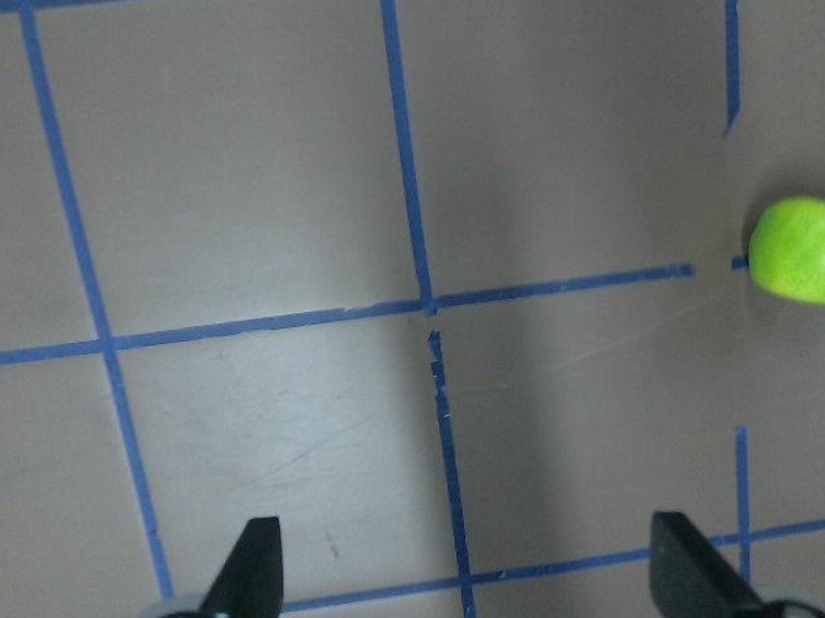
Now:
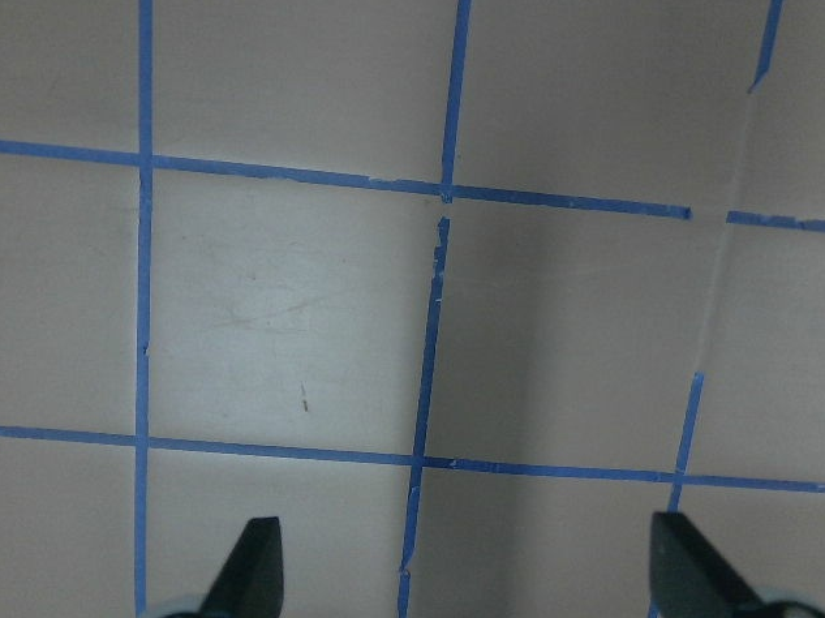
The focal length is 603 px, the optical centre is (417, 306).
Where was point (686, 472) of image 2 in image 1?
[750, 529]
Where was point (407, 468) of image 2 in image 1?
[456, 591]
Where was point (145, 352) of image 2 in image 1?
[155, 536]
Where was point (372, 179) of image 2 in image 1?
[347, 310]
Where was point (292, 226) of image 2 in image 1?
[276, 376]
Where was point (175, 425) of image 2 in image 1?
hidden
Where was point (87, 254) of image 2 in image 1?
[72, 452]
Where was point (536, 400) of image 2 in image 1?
[574, 493]
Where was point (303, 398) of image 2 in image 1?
[330, 544]
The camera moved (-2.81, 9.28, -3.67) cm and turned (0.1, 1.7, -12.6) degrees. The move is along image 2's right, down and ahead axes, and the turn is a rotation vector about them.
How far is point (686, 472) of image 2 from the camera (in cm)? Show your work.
In image 1: (750, 529)
Lens distortion: small
Corrected for the turn = (750, 529) rotated by (-0.1, -1.7, 12.6) degrees = (672, 591)
Parallax in y = 591 - 472 = 119 px
Pixels from centre = 591 - 306 = 285 px
Depth = (focal length * move down - pixels from centre * move ahead) / parallax = (603 * 9.28 - 285 * (-3.67)) / 119 = (5595.84 - (-1045.95)) / 119 = 6641.79 / 119 = 55.8 cm
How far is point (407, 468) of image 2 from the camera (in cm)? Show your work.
In image 1: (456, 591)
Lens distortion: small
Corrected for the turn = (456, 591) rotated by (-0.1, -1.7, 12.6) degrees = (375, 592)
Parallax in y = 592 - 468 = 124 px
Pixels from centre = 592 - 306 = 286 px
Depth = (focal length * move down - pixels from centre * move ahead) / parallax = (603 * 9.28 - 286 * (-3.67)) / 124 = (5595.84 - (-1049.62)) / 124 = 6645.46 / 124 = 53.6 cm
